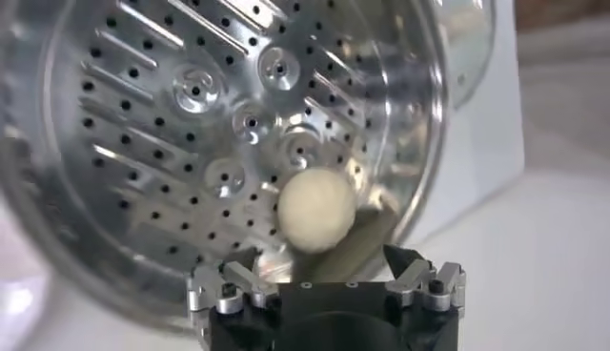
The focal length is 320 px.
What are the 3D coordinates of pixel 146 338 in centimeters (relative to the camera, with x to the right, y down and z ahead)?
(-21.4, 20.8, 41.3)

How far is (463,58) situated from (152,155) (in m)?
0.53

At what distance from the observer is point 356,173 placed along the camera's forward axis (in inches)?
12.85

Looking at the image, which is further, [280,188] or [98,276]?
[280,188]

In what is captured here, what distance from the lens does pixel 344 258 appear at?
0.951 ft

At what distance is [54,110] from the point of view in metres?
0.21

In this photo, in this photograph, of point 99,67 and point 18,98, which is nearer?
point 18,98

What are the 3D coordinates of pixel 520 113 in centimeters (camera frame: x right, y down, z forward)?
(44.1, -13.9, 64.3)

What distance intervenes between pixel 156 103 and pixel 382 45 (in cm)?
20.4

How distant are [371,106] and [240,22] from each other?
0.474 ft

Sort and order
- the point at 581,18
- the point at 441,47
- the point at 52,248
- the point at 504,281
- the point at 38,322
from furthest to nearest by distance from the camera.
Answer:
the point at 581,18 > the point at 504,281 > the point at 38,322 > the point at 441,47 > the point at 52,248

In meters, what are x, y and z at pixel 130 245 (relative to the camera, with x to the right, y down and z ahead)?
(-0.142, 0.051, 0.249)

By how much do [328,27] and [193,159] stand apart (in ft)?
0.55

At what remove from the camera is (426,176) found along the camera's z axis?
0.920ft

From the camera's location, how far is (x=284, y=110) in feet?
0.93

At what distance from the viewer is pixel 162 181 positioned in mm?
253

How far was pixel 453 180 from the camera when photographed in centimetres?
60.0

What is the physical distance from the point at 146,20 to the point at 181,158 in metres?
0.10

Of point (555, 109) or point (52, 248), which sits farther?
point (555, 109)

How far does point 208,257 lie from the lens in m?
0.28

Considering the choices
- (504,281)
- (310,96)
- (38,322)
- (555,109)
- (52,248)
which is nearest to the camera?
(52,248)

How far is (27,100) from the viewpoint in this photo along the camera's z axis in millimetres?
190

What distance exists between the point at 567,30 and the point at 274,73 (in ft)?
4.25
